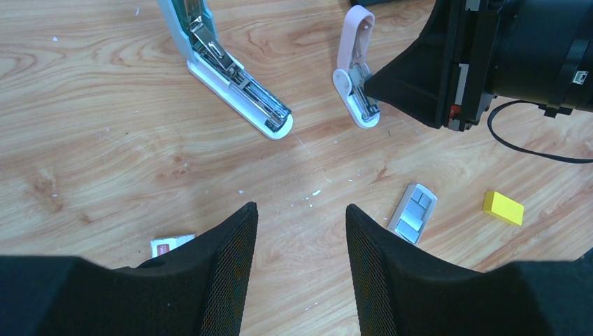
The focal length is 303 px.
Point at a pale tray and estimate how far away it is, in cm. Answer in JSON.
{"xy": [414, 211], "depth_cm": 30.6}
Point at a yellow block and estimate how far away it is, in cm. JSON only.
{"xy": [503, 208], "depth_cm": 34.8}
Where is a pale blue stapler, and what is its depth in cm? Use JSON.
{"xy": [237, 84], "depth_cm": 24.6}
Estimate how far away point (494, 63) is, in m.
0.174
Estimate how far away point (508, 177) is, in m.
0.373
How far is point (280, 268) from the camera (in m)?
0.266
